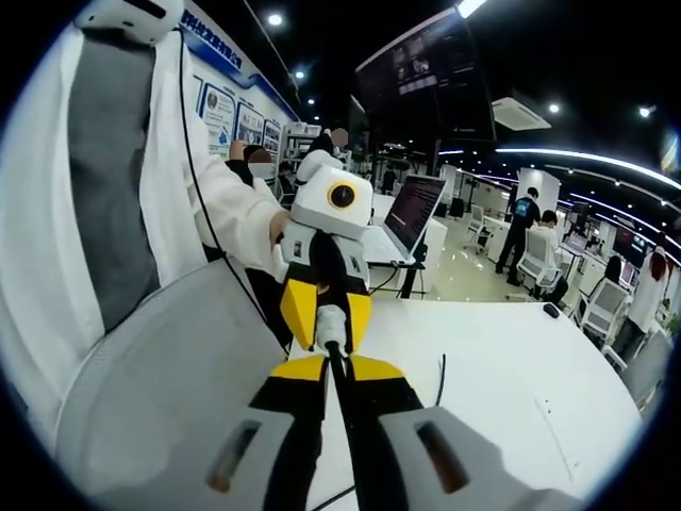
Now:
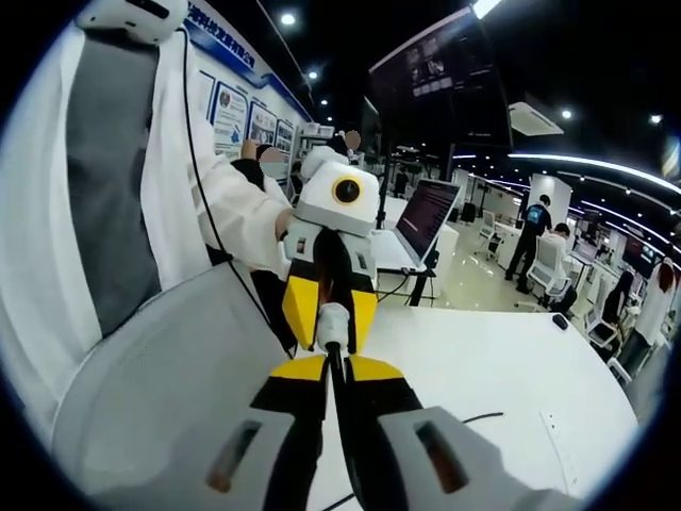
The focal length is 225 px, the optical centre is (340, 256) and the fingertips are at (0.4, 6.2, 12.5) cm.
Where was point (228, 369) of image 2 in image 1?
[226, 365]
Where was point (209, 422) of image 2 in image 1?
[209, 418]
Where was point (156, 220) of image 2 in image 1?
[155, 219]
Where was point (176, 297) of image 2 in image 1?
[174, 293]
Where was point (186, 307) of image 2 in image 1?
[185, 303]
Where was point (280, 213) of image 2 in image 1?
[274, 215]
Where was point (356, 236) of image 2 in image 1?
[351, 240]
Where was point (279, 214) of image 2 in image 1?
[273, 216]
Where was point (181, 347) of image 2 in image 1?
[181, 342]
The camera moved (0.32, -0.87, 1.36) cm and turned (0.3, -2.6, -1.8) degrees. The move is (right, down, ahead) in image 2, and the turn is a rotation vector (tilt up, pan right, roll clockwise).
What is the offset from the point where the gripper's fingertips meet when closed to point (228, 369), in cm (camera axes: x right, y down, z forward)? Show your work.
Match in image 1: (226, 365)
Lens distortion: too large to triangulate
Estimated depth ≈ 26.2 cm
Right of the camera ≈ -16.0 cm
Down from the camera ≈ 16.2 cm
Offset = (right, down, depth) - fingertips = (-16.0, 16.2, 26.2) - (0.4, 6.2, 12.5) = (-16.4, 10.0, 13.7) cm
Between the fingers? no
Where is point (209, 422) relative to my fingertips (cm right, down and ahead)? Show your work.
Match in image 1: (209, 418)
Lens distortion: too large to triangulate
Estimated depth ≈ 19.4 cm
Right of the camera ≈ -17.1 cm
Down from the camera ≈ 21.5 cm
Offset = (right, down, depth) - fingertips = (-17.1, 21.5, 19.4) - (0.4, 6.2, 12.5) = (-17.5, 15.3, 6.9) cm
Between the fingers? no
